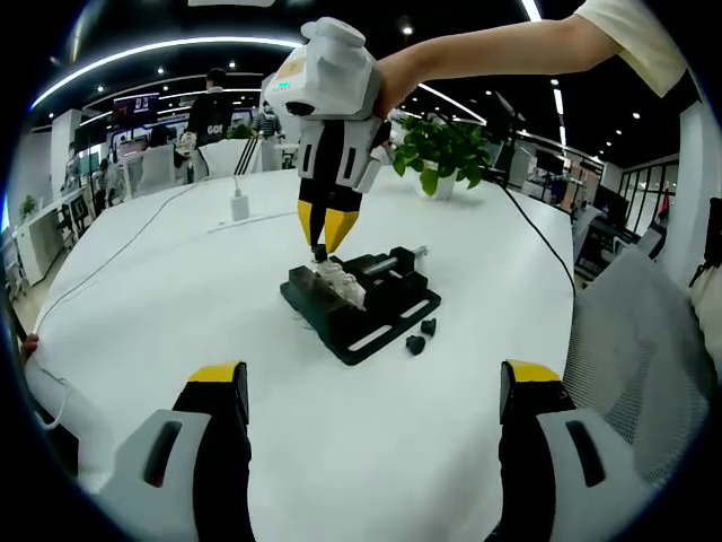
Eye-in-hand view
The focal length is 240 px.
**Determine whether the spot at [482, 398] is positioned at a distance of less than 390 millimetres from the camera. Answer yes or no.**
yes

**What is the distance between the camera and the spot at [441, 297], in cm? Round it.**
30 centimetres

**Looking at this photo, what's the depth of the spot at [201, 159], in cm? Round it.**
79 centimetres

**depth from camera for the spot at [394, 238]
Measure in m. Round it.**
0.45 metres

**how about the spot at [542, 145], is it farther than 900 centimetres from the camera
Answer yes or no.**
no

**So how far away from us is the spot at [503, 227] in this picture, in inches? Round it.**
25 inches

